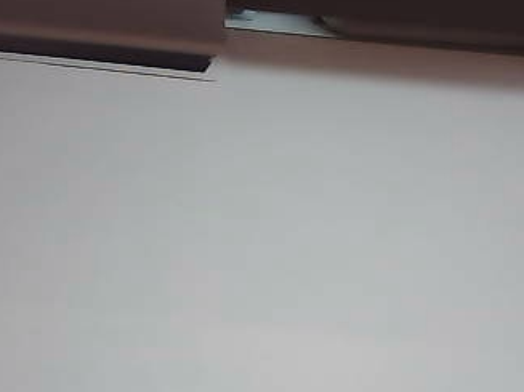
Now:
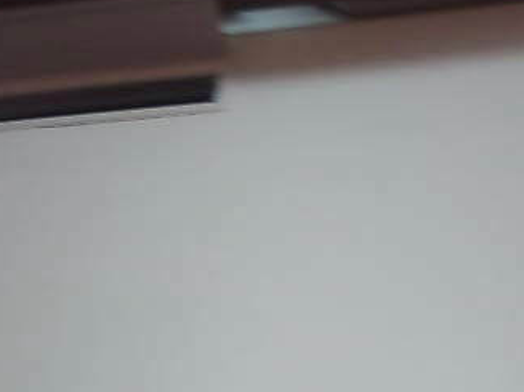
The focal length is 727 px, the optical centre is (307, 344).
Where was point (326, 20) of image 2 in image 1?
[317, 33]
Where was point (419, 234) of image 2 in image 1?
[356, 201]
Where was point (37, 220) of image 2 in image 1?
[26, 132]
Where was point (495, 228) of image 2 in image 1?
[421, 208]
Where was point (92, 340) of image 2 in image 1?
[56, 226]
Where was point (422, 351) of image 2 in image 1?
[336, 280]
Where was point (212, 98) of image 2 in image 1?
[208, 72]
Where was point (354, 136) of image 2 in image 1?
[322, 123]
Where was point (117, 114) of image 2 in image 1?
[117, 67]
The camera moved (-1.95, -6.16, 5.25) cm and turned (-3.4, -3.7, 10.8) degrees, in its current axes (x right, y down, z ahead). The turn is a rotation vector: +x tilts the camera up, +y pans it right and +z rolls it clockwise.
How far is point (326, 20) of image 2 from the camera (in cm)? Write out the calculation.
Same point in image 1: (317, 33)
Lens distortion: small
Corrected for the turn = (317, 33) rotated by (3.4, 3.7, -10.8) degrees = (300, -20)
Shift in y = -20 - 20 = -40 px
Pixels from centre = -20 - 344 = -364 px
Depth = (focal length · move down - pixels from centre · move ahead) / shift = (727 · (-6.16) - (-364) · 5.25) / (-40) = (-4478.32 - (-1911)) / (-40) = -2567.32 / (-40) = 64.2 cm
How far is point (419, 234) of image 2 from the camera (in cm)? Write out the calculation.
Same point in image 1: (356, 201)
Lens distortion: small
Corrected for the turn = (356, 201) rotated by (3.4, 3.7, -10.8) degrees = (372, 144)
Shift in y = 144 - 234 = -90 px
Pixels from centre = 144 - 344 = -200 px
Depth = (focal length · move down - pixels from centre · move ahead) / shift = (727 · (-6.16) - (-200) · 5.25) / (-90) = (-4478.32 - (-1050)) / (-90) = -3428.32 / (-90) = 38.1 cm
